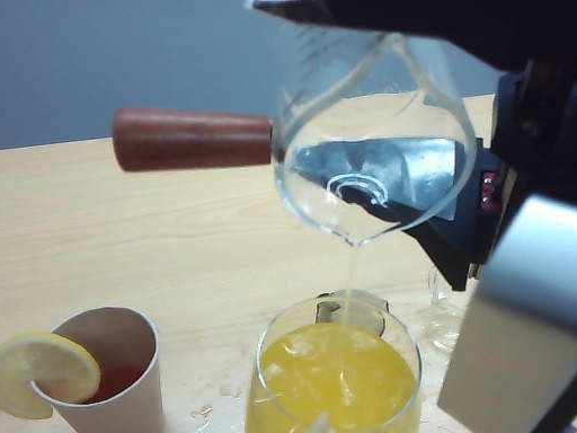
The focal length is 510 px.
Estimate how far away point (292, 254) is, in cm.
53.0
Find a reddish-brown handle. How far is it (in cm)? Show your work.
Position in the image: (192, 137)
Opposite edges: (113, 139), (269, 139)
Size in pixels = 269 − 113 = 156 px
Actual size ≈ 4.5 cm
Depth = focal length × actual size / size in pixels = 510 × 4.5 / 156 = 14.7 cm
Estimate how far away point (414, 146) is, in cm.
14.8
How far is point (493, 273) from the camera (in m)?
0.090
